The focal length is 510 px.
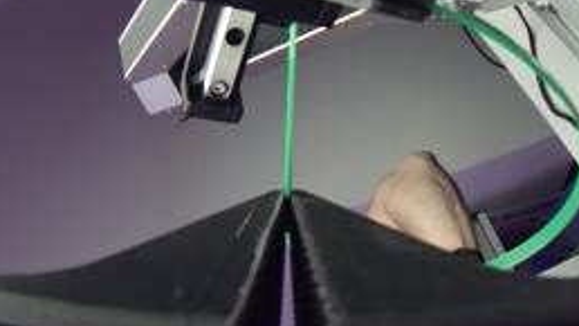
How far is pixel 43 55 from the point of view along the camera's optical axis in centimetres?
188.5

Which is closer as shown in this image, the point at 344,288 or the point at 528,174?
the point at 344,288

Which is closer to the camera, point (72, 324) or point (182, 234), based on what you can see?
point (72, 324)

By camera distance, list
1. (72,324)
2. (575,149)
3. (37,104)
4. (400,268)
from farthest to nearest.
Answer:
(37,104)
(575,149)
(400,268)
(72,324)

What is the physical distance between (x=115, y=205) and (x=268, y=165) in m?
0.494

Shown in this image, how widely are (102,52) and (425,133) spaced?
123.7cm

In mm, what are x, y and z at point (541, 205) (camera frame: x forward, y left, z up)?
(1669, -894, -183)

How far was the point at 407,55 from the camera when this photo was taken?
5.624 feet

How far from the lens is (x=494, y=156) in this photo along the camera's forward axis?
4.933 feet

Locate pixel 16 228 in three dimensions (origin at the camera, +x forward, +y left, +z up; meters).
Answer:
(1.508, 0.888, -0.248)

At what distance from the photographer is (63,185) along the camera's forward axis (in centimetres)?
157.2

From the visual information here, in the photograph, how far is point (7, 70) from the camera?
72.88 inches

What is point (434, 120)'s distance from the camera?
158.1 cm

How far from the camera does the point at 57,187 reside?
1.567 m

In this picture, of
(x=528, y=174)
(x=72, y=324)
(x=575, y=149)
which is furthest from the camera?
(x=528, y=174)

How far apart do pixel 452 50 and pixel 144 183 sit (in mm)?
1131

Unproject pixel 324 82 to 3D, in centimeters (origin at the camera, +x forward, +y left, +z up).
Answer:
(169.8, -11.7, 27.1)

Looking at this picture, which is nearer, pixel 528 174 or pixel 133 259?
pixel 133 259

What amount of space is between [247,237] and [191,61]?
0.113 metres

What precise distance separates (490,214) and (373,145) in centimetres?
50.5

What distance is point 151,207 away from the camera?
59.91 inches

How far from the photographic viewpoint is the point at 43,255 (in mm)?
1470

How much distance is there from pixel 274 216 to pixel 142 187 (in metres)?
1.537
